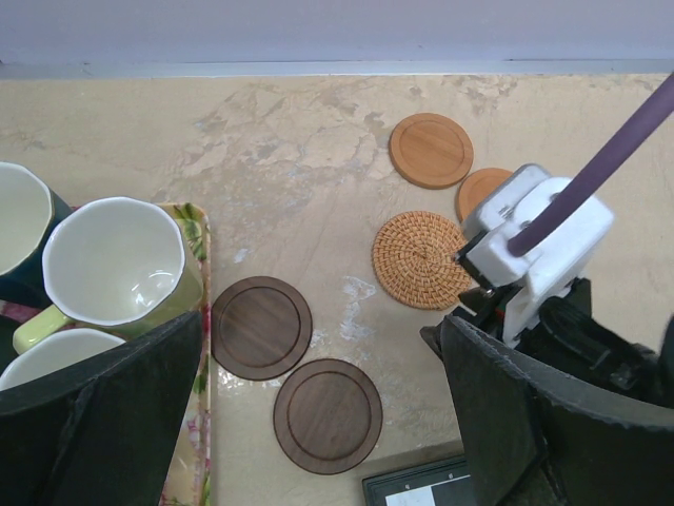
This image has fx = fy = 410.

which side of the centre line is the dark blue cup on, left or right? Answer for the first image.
Left

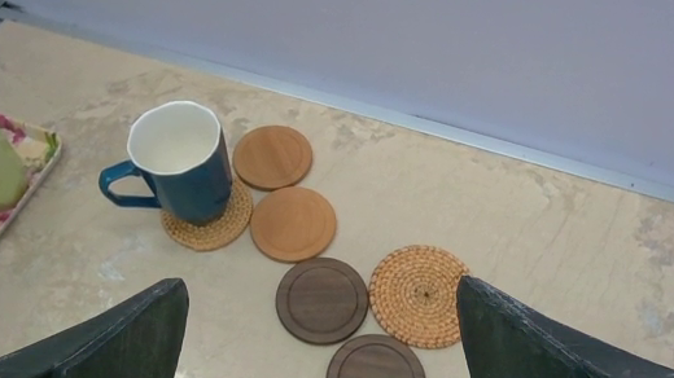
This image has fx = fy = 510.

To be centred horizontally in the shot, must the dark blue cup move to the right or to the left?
Right

